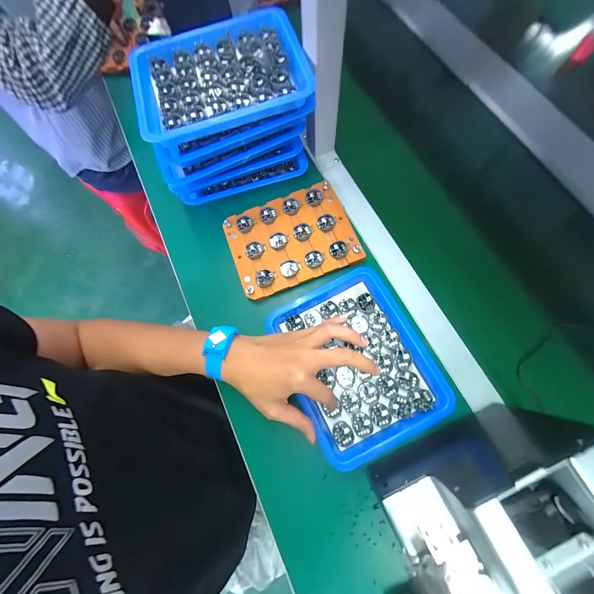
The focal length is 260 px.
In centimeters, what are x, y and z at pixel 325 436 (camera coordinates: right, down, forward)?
(3.5, 17.6, 32.1)

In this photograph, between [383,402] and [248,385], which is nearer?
[248,385]

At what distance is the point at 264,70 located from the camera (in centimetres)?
32.7

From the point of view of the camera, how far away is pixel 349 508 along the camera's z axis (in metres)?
0.314

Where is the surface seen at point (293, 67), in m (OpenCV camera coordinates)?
(-0.005, -0.308, 0.342)

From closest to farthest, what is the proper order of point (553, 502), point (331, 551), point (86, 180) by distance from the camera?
point (553, 502) → point (331, 551) → point (86, 180)

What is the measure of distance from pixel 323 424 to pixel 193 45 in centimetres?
54.0

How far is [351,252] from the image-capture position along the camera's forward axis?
383 millimetres

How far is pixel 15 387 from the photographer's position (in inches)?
7.25

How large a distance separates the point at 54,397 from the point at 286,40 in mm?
466

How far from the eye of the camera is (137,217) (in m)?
1.023

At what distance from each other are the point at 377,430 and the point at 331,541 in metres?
0.138

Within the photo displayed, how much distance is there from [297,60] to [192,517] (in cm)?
54.6

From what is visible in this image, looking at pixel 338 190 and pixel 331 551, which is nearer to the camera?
pixel 331 551

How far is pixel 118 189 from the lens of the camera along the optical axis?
2.776 ft

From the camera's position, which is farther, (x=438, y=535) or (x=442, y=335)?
(x=442, y=335)

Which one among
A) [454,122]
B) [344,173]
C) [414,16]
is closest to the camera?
[344,173]

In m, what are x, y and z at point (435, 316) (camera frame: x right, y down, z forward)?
(0.219, 0.031, 0.403)

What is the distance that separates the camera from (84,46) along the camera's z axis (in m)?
0.446

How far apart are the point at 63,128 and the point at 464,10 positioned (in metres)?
1.366

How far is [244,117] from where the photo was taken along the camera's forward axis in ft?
1.013

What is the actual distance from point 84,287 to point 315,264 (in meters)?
1.695

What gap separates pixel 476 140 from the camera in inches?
33.76
